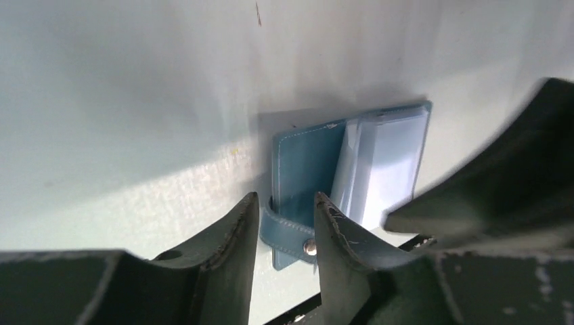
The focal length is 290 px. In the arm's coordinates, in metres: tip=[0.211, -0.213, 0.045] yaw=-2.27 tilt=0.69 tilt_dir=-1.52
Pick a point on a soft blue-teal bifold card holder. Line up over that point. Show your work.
Soft blue-teal bifold card holder: at (305, 150)
Where the gripper would land: (251, 168)
Gap right in the image ≈ 0.036 m
Gap up in the image ≈ 0.007 m
Image right, in the arm's axes = (cos(yaw), sin(yaw)) = (cos(-2.27), sin(-2.27)) = (-0.644, -0.765)
Image up, in the arm's axes = (-sin(yaw), cos(yaw)) = (0.765, -0.644)
Move = gap right × image right + gap up × image up = 0.036 × (-0.644, -0.765) + 0.007 × (0.765, -0.644) = (-0.018, -0.032) m
New position = tip + move = (0.211, -0.213) + (-0.018, -0.032) = (0.193, -0.245) m
Length of the move = √((-0.018)² + (-0.032)²) = 0.037 m
Already lined up (within 0.02 m)? 0.037 ≥ 0.02, so no
